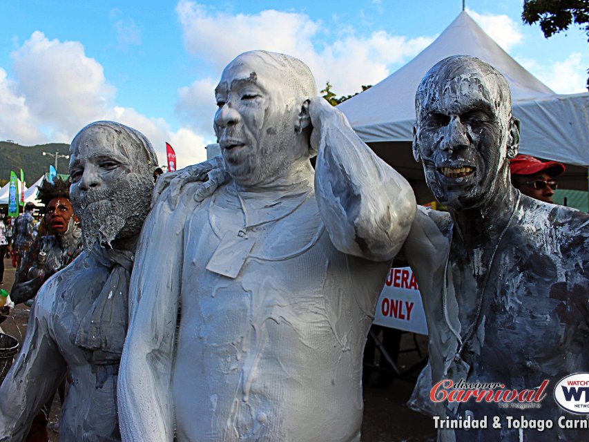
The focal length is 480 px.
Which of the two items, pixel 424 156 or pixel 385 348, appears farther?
pixel 385 348

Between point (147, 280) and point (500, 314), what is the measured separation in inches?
36.8

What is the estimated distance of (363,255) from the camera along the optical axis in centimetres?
123

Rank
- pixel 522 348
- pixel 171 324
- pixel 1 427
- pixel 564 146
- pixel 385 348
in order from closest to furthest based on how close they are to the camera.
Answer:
pixel 522 348 → pixel 171 324 → pixel 1 427 → pixel 564 146 → pixel 385 348

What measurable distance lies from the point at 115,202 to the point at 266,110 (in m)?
0.60

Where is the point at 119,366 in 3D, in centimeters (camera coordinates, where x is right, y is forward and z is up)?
(-51, 141, -42)

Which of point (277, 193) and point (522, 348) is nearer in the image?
point (522, 348)

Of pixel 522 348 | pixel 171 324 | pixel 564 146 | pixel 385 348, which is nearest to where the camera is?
pixel 522 348

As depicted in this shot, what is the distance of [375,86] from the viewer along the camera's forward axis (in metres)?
5.45

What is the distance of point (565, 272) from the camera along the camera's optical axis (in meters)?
1.09

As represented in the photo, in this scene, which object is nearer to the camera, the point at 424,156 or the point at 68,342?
the point at 424,156

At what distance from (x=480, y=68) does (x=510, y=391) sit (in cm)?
75

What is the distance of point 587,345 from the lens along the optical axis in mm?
1088

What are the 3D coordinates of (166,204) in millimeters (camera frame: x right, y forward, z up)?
(-386, 1466, 49)

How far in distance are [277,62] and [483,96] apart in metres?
0.61

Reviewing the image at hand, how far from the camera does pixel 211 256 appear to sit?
1354 mm

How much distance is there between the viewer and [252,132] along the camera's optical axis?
1379 millimetres

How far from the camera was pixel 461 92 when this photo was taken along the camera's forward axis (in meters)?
1.10

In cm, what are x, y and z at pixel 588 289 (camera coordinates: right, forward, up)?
(65, 107, -15)

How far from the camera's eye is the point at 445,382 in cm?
121

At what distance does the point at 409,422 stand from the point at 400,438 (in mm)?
324

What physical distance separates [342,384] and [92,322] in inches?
32.3

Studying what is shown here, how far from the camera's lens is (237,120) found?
137cm
